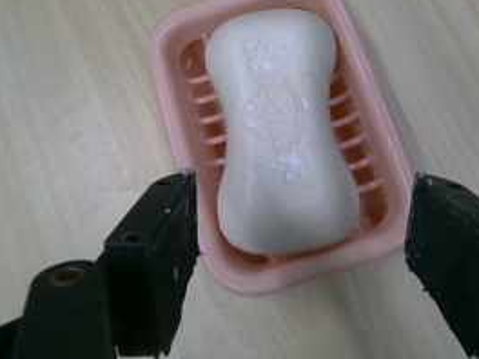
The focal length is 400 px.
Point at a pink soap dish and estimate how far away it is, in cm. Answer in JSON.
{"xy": [253, 274], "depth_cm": 14.5}
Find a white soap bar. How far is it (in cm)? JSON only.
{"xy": [287, 200], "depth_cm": 13.3}
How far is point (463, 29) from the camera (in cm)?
18.7
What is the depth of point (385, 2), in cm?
19.3
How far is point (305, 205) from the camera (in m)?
0.133
